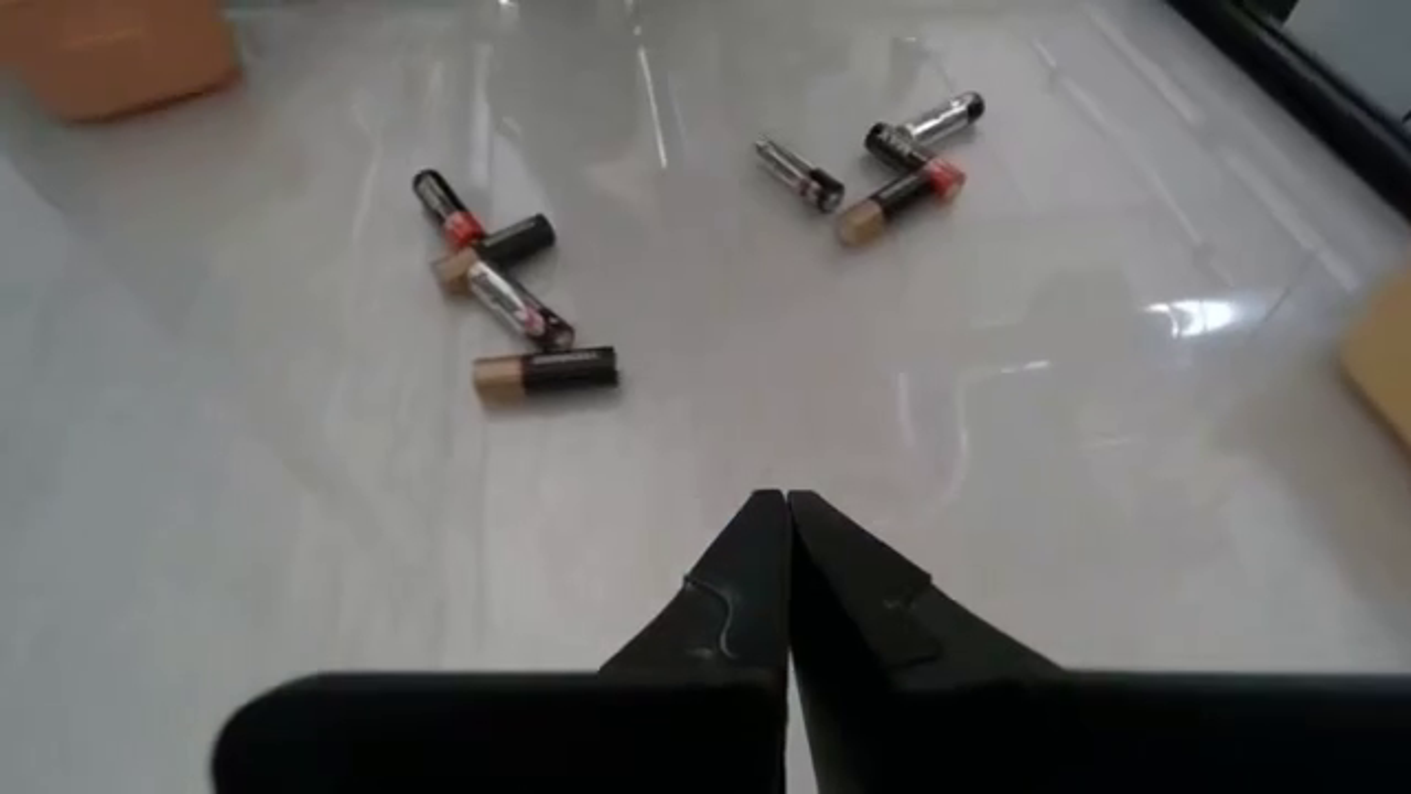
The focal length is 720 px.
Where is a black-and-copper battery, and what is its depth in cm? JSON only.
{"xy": [512, 378], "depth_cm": 24.6}
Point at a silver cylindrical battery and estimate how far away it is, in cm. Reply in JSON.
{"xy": [957, 111], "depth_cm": 33.7}
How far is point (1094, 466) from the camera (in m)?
0.236
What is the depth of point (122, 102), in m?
0.342
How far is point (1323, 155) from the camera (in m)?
0.336
